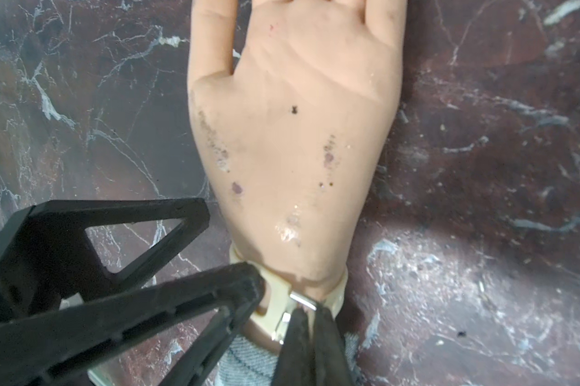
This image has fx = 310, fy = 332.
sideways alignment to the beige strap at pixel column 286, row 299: 0.3 inches left
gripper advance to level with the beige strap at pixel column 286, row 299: 0.6 inches
